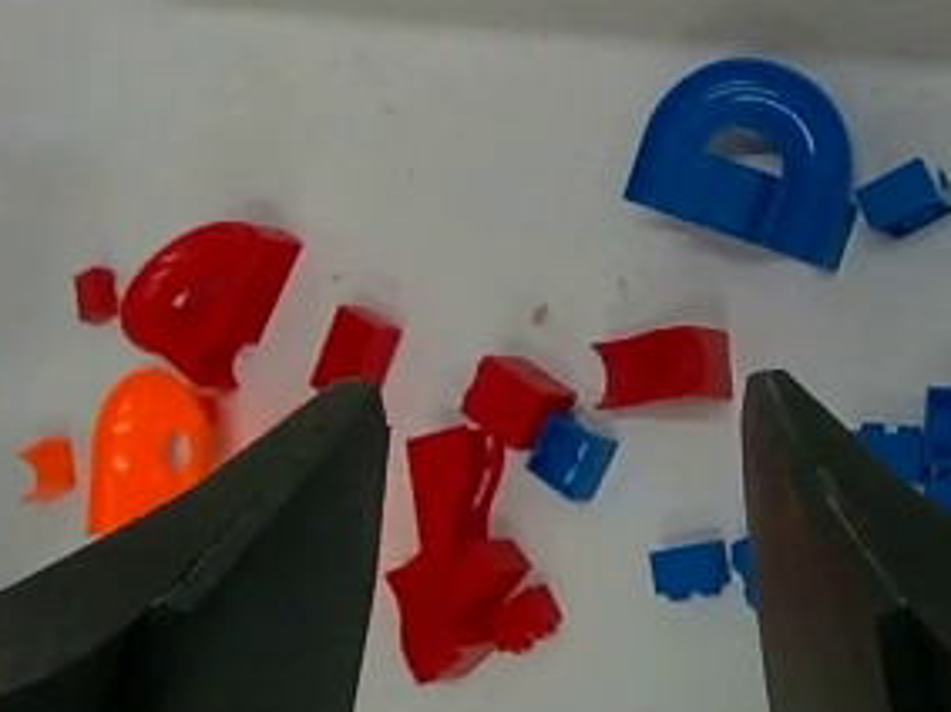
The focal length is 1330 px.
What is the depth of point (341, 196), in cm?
37.2
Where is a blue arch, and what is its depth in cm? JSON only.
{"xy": [798, 213], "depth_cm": 28.7}
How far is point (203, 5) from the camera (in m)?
0.415
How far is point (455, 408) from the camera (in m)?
0.341
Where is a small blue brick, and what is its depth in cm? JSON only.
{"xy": [912, 196], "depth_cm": 26.9}
